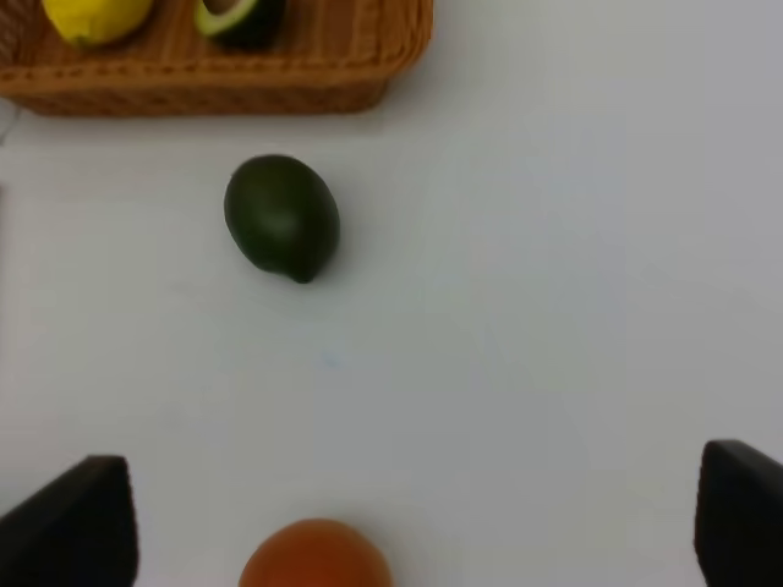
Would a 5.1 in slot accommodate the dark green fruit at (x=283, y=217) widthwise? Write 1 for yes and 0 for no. 1
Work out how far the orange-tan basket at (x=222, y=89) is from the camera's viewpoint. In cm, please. roughly 45.0 cm
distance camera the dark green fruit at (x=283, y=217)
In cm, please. roughly 38.8 cm
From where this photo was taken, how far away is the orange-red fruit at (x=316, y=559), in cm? roughly 31.2 cm
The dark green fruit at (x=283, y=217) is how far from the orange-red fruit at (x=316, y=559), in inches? roughly 6.8 in
